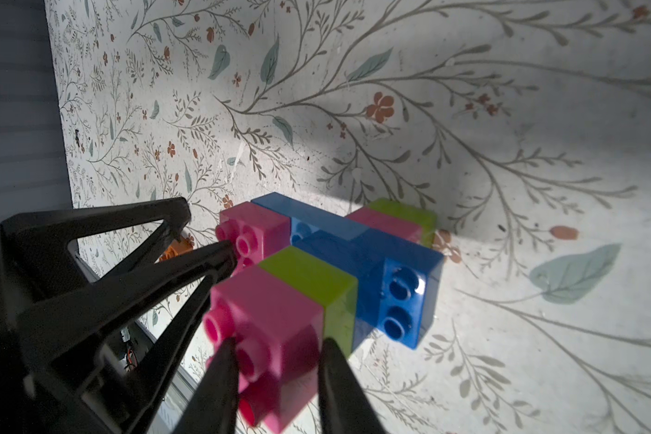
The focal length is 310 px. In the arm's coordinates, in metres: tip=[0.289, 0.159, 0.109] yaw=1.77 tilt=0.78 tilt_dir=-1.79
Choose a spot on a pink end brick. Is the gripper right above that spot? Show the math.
Pink end brick: at (260, 311)
Going straight down, the gripper lands at: (285, 354)
Offset right in the image: about -0.004 m
Offset up in the image: about 0.015 m
Image right, in the arm's axes = (cos(yaw), sin(yaw)) = (cos(1.77), sin(1.77)) = (-0.198, 0.980)
Image up, in the arm's axes = (-sin(yaw), cos(yaw)) = (-0.980, -0.198)
Move = offset right * image right + offset up * image up = -0.004 * (-0.198, 0.980) + 0.015 * (-0.980, -0.198) = (-0.014, -0.007) m
Goal = tip + move = (0.289, 0.159) + (-0.014, -0.007) = (0.275, 0.152) m
Length of the move = sqrt((-0.014)^2 + (-0.007)^2) = 0.016 m
Lined up (within 0.02 m)? 0.016 < 0.02, so yes
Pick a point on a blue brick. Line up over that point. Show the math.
Blue brick: at (310, 219)
Going straight down, the gripper lands at: (285, 354)
Offset right in the image: about -0.030 m (measured in the arm's xy plane; from this camera angle, the point appears right of the landing spot)
Offset up in the image: about 0.022 m
Image right, in the arm's axes = (cos(yaw), sin(yaw)) = (cos(1.77), sin(1.77)) = (-0.198, 0.980)
Image up, in the arm's axes = (-sin(yaw), cos(yaw)) = (-0.980, -0.198)
Move = offset right * image right + offset up * image up = -0.030 * (-0.198, 0.980) + 0.022 * (-0.980, -0.198) = (-0.016, -0.034) m
Goal = tip + move = (0.289, 0.159) + (-0.016, -0.034) = (0.273, 0.125) m
Length of the move = sqrt((-0.016)^2 + (-0.034)^2) = 0.038 m
Lined up to begin with (within 0.02 m)? 0.038 >= 0.02, so no
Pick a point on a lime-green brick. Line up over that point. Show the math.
Lime-green brick: at (319, 280)
Going straight down, the gripper lands at: (285, 354)
Offset right in the image: about 0.000 m
Offset up in the image: about 0.016 m
Image right, in the arm's axes = (cos(yaw), sin(yaw)) = (cos(1.77), sin(1.77)) = (-0.198, 0.980)
Image up, in the arm's axes = (-sin(yaw), cos(yaw)) = (-0.980, -0.198)
Move = offset right * image right + offset up * image up = 0.000 * (-0.198, 0.980) + 0.016 * (-0.980, -0.198) = (-0.016, -0.003) m
Goal = tip + move = (0.289, 0.159) + (-0.016, -0.003) = (0.273, 0.156) m
Length of the move = sqrt((-0.016)^2 + (-0.003)^2) = 0.016 m
Lined up to begin with (within 0.02 m)? 0.016 < 0.02, so yes
